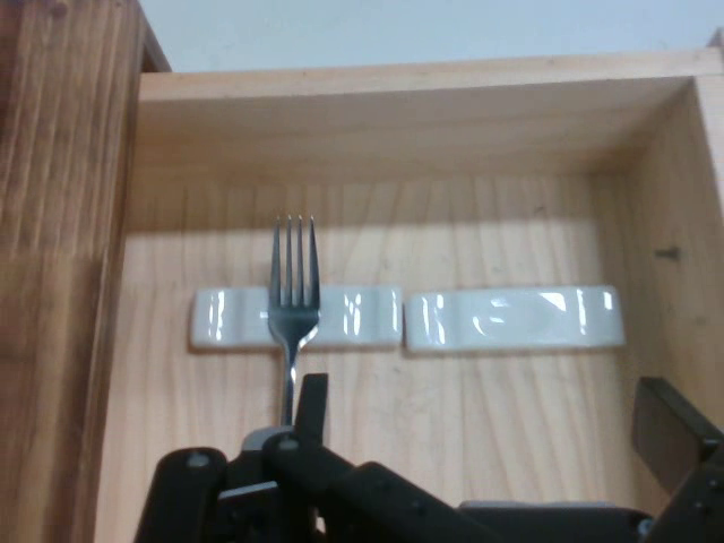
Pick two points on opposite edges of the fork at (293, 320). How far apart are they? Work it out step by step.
Actual size: about 2.7 cm
Edge pixels: (268, 320), (318, 320)
Size in the image = 318 - 268 = 50 px
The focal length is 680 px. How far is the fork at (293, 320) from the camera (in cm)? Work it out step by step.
Distance from the camera = focal length * actual size / size in the image = 680 * 2.7 / 50 = 36.7 cm
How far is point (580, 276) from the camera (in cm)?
38.7
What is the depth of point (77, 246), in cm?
28.1
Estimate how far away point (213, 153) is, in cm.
37.9
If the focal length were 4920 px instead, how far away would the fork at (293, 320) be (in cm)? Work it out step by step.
Distance from the camera = focal length * actual size / size in the image = 4920 * 2.7 / 50 = 265.7 cm
